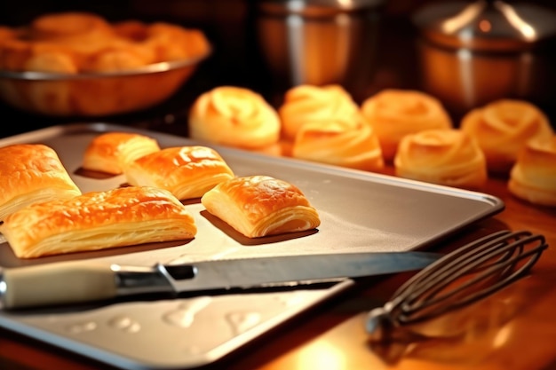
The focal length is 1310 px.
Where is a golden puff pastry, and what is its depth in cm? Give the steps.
Location: (261, 206)
Edge pixels: (201, 198), (318, 216)
Apparent size = √((318 − 201)² + (216 − 198)²) = 118 px
Physical size ≈ 9.4 cm
Depth = focal length × physical size ÷ apparent size = 1310 × 9.4 ÷ 118 = 104.4 cm
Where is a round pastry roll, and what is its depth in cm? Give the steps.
Location: (339, 143)
Edge pixels: (296, 137), (380, 149)
Apparent size = √((380 − 296)² + (149 − 137)²) = 85 px
Physical size ≈ 8.2 cm
Depth = focal length × physical size ÷ apparent size = 1310 × 8.2 ÷ 85 = 126.4 cm
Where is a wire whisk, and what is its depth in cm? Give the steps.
Location: (458, 281)
Edge pixels: (366, 327), (544, 237)
Apparent size = √((544 − 366)² + (327 − 237)²) = 199 px
Physical size ≈ 14.3 cm
Depth = focal length × physical size ÷ apparent size = 1310 × 14.3 ÷ 199 = 94.1 cm
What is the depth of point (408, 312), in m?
0.888
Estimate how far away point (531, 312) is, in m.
0.929
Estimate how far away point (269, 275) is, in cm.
93.4
